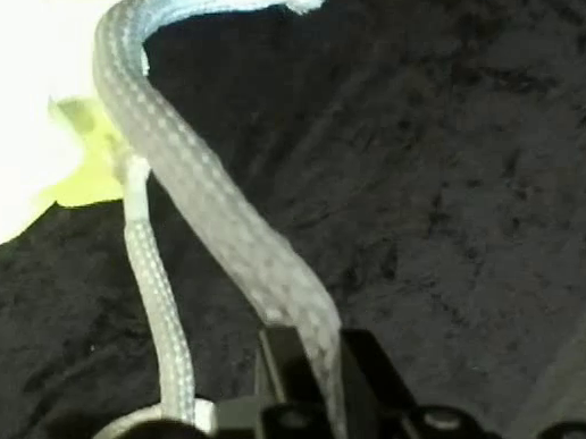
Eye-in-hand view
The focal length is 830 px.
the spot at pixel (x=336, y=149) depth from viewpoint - 45 centimeters
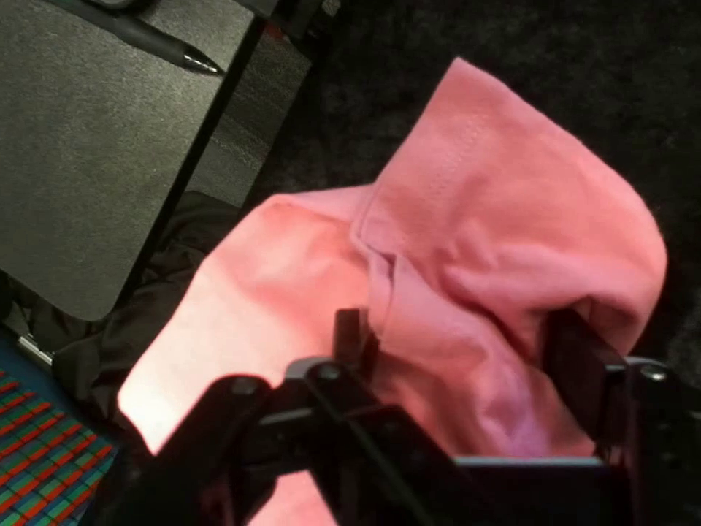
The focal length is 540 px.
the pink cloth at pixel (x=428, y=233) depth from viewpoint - 16 centimeters
